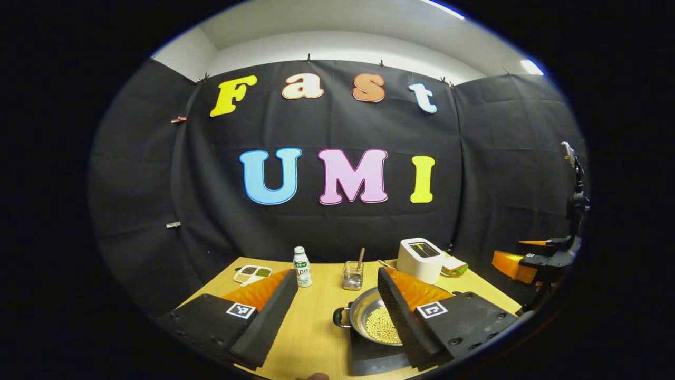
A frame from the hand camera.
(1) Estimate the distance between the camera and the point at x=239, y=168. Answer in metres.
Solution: 0.835 m, roughly.
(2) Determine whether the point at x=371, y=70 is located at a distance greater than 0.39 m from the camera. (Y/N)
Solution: Y.
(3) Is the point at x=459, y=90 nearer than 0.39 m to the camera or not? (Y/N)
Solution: N.
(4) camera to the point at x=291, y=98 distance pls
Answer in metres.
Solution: 0.849 m from the camera.
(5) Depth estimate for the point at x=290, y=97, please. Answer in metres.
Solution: It's roughly 0.849 m from the lens.
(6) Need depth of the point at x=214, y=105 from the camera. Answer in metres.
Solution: 0.779 m.
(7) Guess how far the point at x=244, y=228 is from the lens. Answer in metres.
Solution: Somewhere near 0.848 m.
